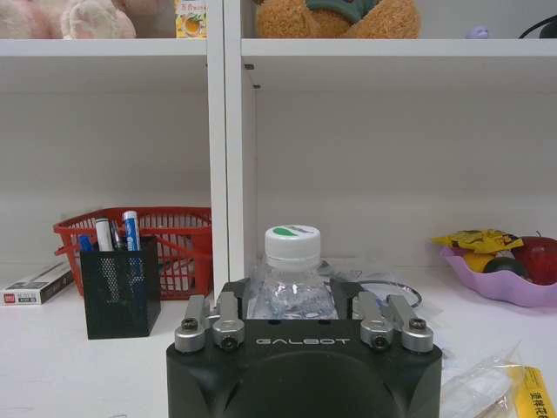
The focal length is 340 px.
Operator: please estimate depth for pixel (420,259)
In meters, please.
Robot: Roughly 0.66m.
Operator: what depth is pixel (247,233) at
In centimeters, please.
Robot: Somewhere near 46cm.
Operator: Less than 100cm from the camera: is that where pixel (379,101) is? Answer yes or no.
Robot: Yes.
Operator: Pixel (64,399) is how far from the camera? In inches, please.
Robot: About 12in from the camera.
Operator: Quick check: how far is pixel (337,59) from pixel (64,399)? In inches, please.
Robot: About 17in, straight-line.
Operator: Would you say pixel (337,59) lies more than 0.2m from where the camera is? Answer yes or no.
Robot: Yes.
